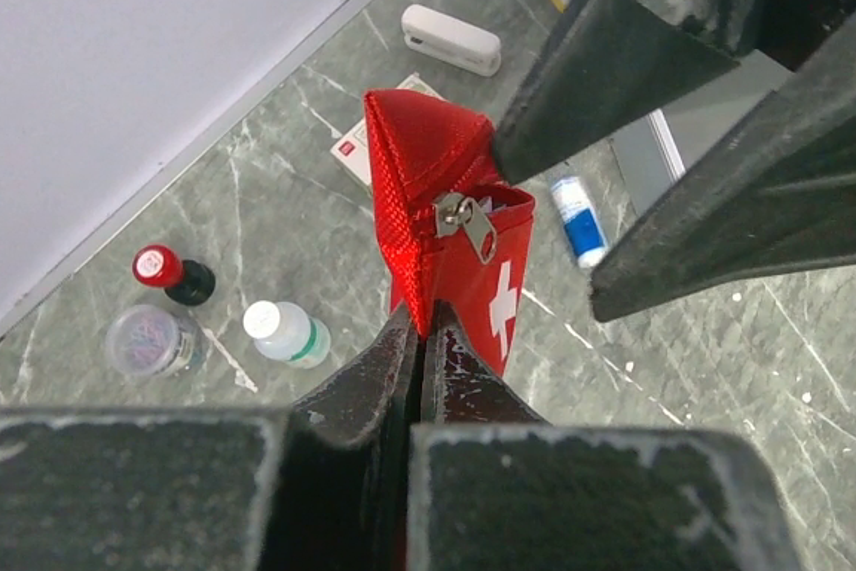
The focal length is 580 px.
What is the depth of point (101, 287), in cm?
55.9
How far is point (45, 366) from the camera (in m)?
0.539
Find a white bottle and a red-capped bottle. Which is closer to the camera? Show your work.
White bottle: at (286, 332), depth ≈ 44.2 cm
Red-capped bottle: at (170, 272), depth ≈ 48.8 cm
Comparison: 44.2 < 48.8
Answer: white bottle
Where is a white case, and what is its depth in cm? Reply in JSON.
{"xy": [449, 39], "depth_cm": 56.7}
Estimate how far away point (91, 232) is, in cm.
58.3
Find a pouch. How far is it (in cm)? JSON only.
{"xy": [445, 240], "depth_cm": 12.5}
